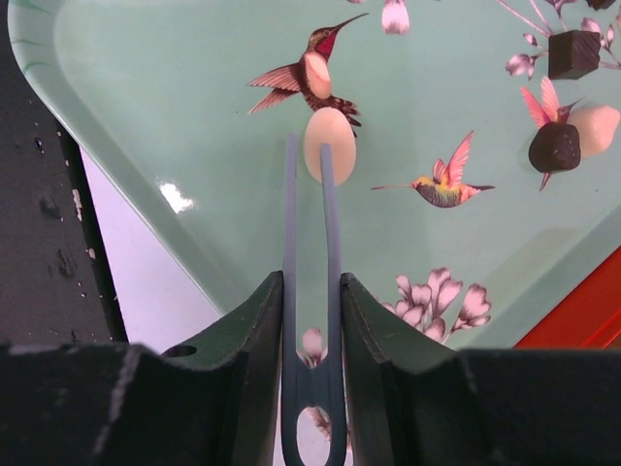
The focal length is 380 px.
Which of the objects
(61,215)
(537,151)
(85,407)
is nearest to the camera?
(85,407)

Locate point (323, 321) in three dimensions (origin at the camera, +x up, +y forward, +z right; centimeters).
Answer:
(-5.0, 22.1, 0.5)

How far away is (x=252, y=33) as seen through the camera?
193 millimetres

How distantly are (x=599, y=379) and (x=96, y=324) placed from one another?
0.209 meters

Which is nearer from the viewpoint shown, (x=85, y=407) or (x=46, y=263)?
(x=85, y=407)

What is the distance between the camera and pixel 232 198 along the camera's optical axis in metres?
0.199

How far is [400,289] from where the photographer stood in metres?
0.232

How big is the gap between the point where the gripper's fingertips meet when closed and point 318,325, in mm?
79

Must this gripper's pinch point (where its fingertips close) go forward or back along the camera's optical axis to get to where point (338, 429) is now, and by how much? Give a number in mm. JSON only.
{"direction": "back", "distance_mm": 26}

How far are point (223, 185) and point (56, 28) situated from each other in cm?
10.1

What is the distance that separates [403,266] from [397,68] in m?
0.116

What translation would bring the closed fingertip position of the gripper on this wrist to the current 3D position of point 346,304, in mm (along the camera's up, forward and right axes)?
(-3, -39, 11)

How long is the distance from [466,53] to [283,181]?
136mm

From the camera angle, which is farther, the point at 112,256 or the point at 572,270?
the point at 572,270

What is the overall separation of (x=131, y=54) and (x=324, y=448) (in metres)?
0.241

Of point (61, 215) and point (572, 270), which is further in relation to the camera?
point (572, 270)

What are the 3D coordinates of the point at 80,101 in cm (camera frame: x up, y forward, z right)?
(6.2, 17.5, -10.9)

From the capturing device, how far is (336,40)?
0.205m

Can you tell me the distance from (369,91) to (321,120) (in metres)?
0.043

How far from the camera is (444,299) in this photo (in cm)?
24.2

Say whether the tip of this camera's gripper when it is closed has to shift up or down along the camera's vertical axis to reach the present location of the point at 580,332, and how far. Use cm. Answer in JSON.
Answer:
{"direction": "down", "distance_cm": 4.1}

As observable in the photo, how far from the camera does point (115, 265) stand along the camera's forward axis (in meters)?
0.190

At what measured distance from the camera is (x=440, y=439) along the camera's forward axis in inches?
1.54

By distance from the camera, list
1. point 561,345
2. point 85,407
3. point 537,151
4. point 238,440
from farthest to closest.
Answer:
1. point 537,151
2. point 561,345
3. point 238,440
4. point 85,407

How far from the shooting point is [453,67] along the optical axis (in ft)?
0.741

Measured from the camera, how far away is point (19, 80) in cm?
16.9

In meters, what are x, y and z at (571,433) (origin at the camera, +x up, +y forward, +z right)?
(-0.016, 0.030, 0.021)
